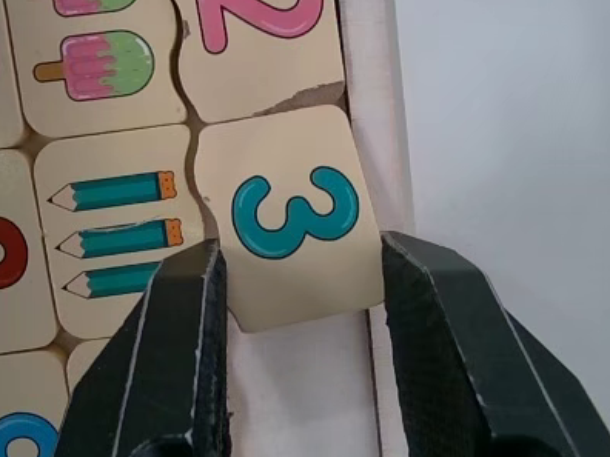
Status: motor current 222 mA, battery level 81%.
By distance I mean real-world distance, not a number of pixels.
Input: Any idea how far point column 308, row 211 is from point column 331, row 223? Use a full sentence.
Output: The distance from point column 308, row 211 to point column 331, row 223 is 0.4 centimeters.
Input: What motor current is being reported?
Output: 222 mA
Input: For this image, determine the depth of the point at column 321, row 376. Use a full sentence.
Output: Looking through the camera, the point at column 321, row 376 is about 11.5 centimeters away.
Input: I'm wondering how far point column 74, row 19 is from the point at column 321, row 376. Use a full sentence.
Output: The estimated distance from point column 74, row 19 to the point at column 321, row 376 is 7.8 centimeters.
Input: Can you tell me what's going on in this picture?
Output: A dark two-fingered gripper is holding a number puzzle tile next to other tiles showing pictures and numbers.
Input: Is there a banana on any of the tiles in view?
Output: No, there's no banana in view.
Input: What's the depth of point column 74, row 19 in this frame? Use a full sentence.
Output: Seen from the camera, point column 74, row 19 lies at a depth of 9.9 centimeters.
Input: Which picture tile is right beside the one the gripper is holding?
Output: The tile with three teal pencils is next to the held tile.
